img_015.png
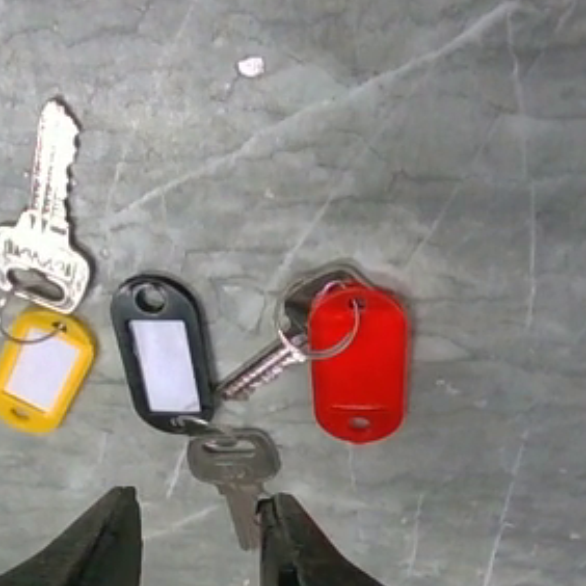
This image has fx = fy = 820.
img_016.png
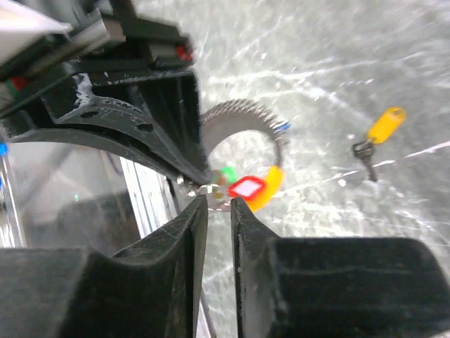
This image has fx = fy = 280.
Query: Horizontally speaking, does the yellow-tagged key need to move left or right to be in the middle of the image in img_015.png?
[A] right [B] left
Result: [A]
